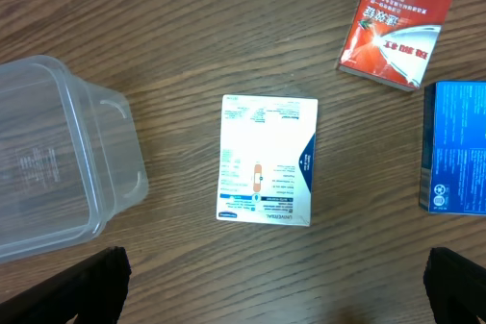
To head to the container seen at (58, 176), should the blue box seen at (481, 113) move down or up in the image?
[a] down
[b] up
Answer:
[a]
is the blue box seen at (481, 113) to the right of the robot's gripper?
[a] Yes
[b] No
Answer:
[a]
To get to the blue box seen at (481, 113) in this view, which way must the container seen at (58, 176) slide, left or right?
[a] right
[b] left
Answer:
[a]
